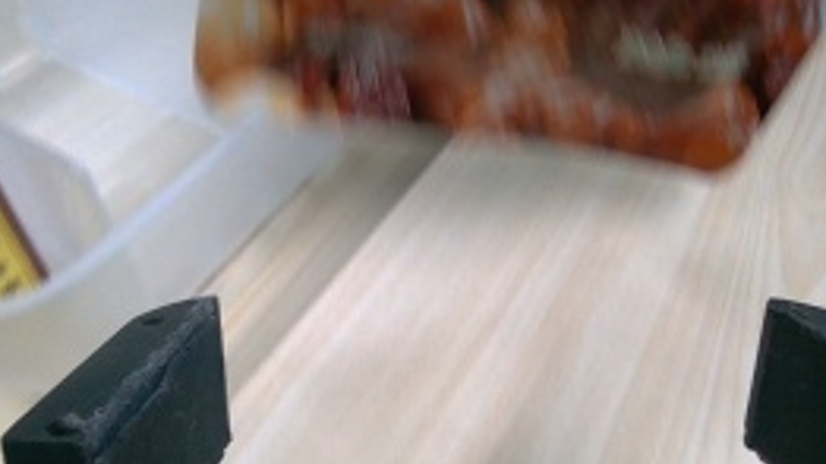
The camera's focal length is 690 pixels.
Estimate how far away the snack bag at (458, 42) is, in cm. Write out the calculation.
True size ≈ 13.4 cm
Opposite edges: (197, 42), (811, 42)
Size in the image = 811 − 197 = 614 px
Depth = focal length × true size / size in the image = 690 × 13.4 / 614 = 15.1 cm
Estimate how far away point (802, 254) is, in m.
0.227
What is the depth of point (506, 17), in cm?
14.3
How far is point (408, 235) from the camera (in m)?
0.223
